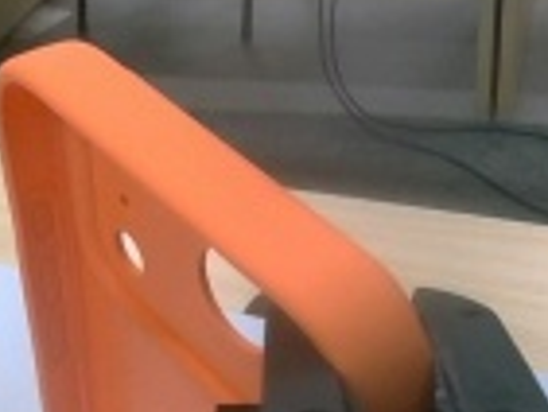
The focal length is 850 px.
Q: How far into the scene is the spot at (106, 320), counting from the camera? A rough figure will do. Reply in plain English.
A: Depth: 6 inches.
Q: distance from camera to the spot at (421, 355)? A rough figure will do. Reply in plain English.
A: It's roughly 3 inches from the lens.
Q: Of the spot at (402, 196) and the spot at (87, 355), which is a longer way from the camera? Reply in plain English.
A: Farther: the spot at (402, 196)
Q: What's the spatial distance between the spot at (87, 355) and the spot at (359, 343)? A rough figure will do. Reply in plain English.
A: Approximately 4 inches.
Q: Identify the one closer to the camera: the spot at (48, 91) or the spot at (359, 343). Reply in plain English.
A: The spot at (359, 343) is closer to the camera.
Q: camera to the spot at (378, 44) distance pls
A rough figure will do. Reply in plain English.
A: 73 inches from the camera.
Q: What is the direct line distance between the spot at (106, 320) and the spot at (48, 91)? A rough figure will do. Reply in plain English.
A: About 2 inches apart.
